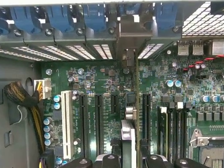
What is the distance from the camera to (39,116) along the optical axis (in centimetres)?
20.9

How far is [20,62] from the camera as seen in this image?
0.190m

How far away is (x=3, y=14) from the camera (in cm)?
10.5

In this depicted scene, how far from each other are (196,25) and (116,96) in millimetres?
117

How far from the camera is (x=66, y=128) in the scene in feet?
0.696

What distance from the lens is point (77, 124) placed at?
0.720 ft

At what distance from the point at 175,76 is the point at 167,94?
25mm

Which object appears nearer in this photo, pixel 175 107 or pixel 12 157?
pixel 12 157

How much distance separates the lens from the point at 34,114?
0.667 ft

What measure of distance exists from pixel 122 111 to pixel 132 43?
11.8 centimetres

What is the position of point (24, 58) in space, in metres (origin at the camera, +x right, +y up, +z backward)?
(-0.092, 0.027, -0.180)

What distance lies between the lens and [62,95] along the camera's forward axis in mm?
208

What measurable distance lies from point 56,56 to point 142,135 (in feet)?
0.468

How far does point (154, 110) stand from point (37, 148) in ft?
0.528

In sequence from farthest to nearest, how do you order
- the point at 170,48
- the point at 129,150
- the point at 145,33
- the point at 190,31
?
the point at 170,48, the point at 190,31, the point at 129,150, the point at 145,33

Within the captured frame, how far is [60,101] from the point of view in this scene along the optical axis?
8.57 inches

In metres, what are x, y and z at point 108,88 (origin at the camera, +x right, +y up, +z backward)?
(-0.004, -0.006, -0.218)

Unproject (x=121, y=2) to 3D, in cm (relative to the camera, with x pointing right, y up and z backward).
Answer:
(0.4, 3.3, -6.9)

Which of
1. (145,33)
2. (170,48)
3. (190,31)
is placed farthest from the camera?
(170,48)

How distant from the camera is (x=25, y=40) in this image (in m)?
0.112

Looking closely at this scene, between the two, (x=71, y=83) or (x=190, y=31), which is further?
(x=71, y=83)

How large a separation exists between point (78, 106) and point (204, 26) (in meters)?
0.166

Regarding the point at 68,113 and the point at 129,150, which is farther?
the point at 68,113
